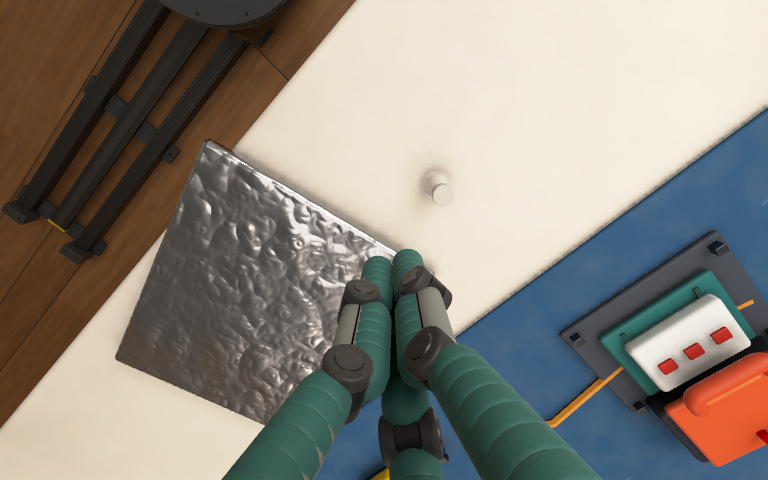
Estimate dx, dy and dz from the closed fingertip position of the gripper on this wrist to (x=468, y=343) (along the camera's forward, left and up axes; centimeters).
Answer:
(21.7, -9.2, -9.8)

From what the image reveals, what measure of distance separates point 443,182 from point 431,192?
0.014 metres

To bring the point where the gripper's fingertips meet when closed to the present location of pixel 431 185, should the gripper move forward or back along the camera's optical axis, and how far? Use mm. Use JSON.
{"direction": "forward", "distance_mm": 131}

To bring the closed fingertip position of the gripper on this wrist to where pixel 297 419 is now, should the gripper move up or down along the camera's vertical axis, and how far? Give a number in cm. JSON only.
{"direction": "down", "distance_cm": 2.0}

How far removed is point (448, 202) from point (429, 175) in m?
0.051

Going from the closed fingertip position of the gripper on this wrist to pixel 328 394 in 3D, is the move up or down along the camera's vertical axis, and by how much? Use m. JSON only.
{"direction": "down", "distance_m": 0.018}

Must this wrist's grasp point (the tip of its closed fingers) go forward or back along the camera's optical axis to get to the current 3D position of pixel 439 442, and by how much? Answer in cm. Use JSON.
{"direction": "back", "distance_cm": 6.8}

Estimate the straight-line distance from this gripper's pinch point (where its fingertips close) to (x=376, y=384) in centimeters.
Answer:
7.2

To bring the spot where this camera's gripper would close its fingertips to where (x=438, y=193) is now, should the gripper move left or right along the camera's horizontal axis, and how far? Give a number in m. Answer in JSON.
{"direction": "right", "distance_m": 0.039}

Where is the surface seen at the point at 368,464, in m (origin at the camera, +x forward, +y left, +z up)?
(0.460, 0.021, -0.310)

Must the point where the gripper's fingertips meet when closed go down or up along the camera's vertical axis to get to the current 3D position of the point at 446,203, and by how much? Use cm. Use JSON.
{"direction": "up", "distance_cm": 5.1}

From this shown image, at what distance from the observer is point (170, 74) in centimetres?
94.9

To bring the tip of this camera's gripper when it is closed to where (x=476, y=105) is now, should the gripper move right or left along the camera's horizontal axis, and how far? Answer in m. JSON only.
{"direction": "right", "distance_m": 0.077}

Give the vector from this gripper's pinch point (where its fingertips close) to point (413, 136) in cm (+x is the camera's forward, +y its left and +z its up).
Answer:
(14.3, -2.2, 11.7)

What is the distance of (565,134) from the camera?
30.6cm

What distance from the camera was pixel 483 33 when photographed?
278 millimetres

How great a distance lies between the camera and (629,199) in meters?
0.327

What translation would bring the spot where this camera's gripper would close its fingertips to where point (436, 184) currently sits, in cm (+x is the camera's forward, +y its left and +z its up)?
(12.2, -4.0, 6.9)

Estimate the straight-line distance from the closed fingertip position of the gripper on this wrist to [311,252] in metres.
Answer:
0.190
